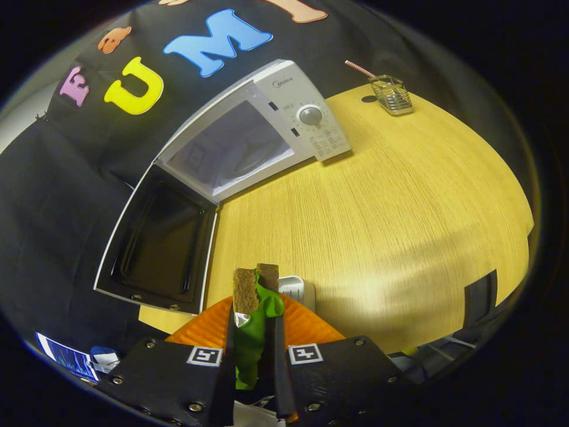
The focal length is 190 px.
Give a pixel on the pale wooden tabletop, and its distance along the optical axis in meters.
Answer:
(392, 201), 0.279 meters

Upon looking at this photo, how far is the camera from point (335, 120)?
307 millimetres

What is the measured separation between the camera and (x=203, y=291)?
357 millimetres

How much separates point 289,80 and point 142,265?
16.97 inches

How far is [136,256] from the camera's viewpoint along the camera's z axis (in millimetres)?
254

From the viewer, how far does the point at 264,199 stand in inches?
17.52

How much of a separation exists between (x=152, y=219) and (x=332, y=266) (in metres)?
0.340

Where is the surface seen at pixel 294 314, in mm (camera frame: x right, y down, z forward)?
(9, 70, 105)

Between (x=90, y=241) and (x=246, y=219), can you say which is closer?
(x=246, y=219)

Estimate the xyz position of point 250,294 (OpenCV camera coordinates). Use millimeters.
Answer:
(-19, 56, 107)

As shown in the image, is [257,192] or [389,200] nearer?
[389,200]

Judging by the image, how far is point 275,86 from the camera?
0.244 m

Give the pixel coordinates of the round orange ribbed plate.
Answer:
(306, 326)

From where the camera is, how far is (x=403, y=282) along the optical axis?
204 mm

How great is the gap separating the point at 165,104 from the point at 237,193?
60.8cm

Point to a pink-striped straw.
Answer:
(360,69)

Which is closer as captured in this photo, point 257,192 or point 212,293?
point 212,293

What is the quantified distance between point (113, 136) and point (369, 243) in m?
1.179

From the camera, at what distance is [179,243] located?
14.06 inches

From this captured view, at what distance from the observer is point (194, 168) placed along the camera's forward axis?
0.434 m
